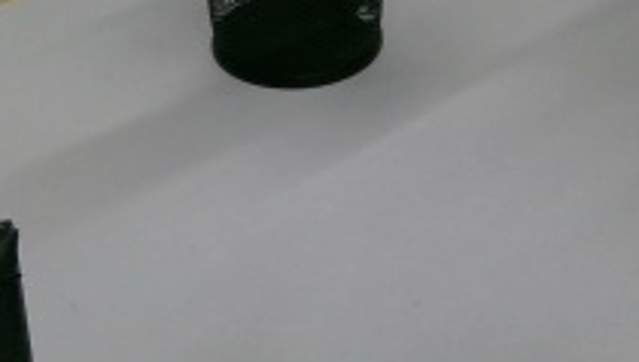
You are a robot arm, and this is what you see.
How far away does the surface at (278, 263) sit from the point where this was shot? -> About 0.225 m
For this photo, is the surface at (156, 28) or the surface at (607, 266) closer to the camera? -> The surface at (607, 266)
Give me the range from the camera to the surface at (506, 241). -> About 0.231 m
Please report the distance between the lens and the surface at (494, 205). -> About 0.245 m
